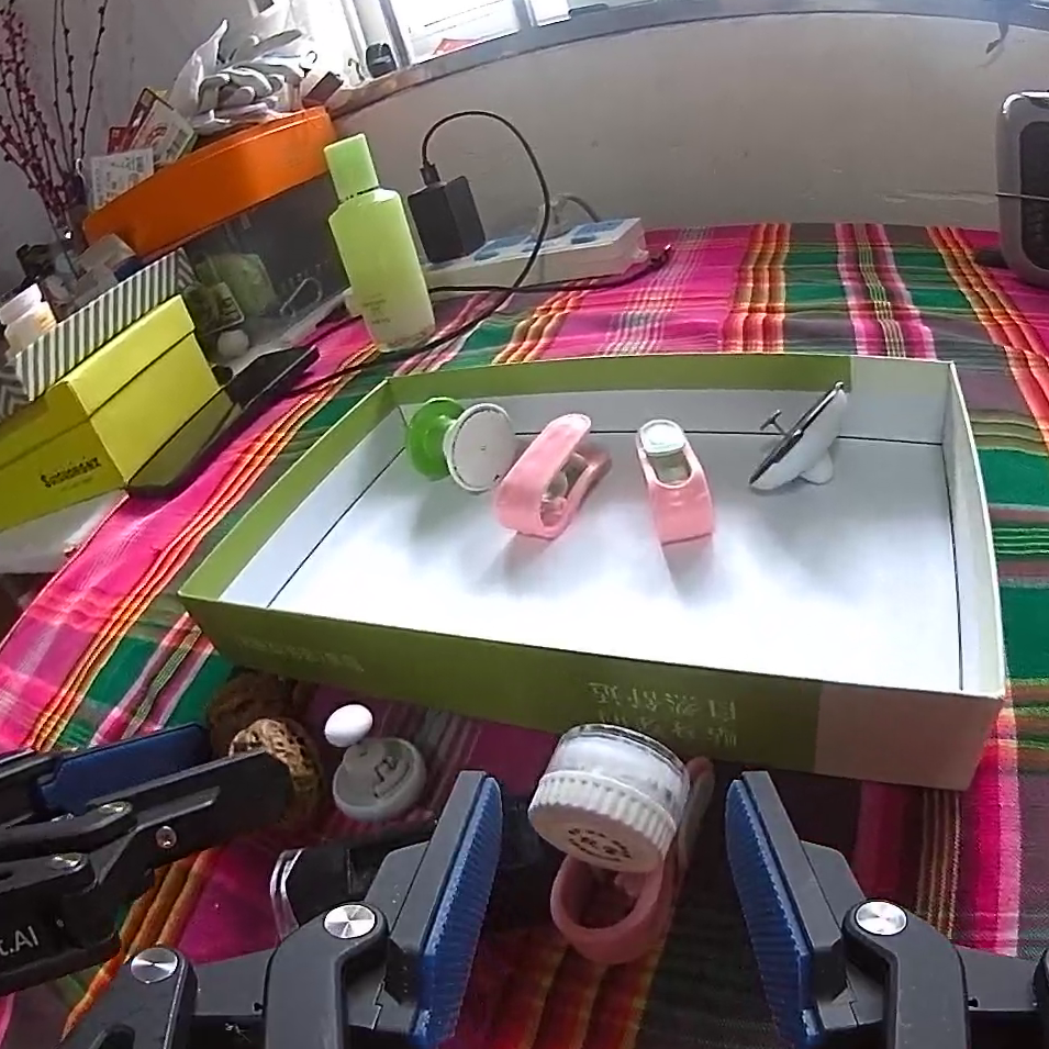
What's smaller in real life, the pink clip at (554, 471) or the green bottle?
The pink clip.
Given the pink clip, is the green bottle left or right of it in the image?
Left.
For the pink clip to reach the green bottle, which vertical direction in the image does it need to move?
Up.
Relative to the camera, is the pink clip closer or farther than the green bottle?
Closer.
